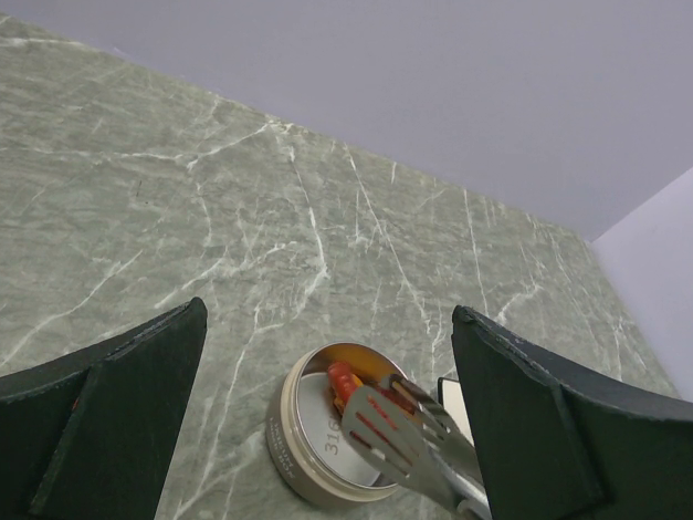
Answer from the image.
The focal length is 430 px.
the depth at the tin at (285,436), in centimeters?
Answer:
28.8cm.
please estimate depth for the point at (292,320)
(Unit: centimeters)
Answer:
40.1cm.
Tell me how far into the scene the point at (322,26) sits, measured from the camera. (Unit: centimeters)
Answer:
52.5cm.
How far away from the viewer does the point at (367,241) sit, in centimeters?
Answer:
52.9cm.
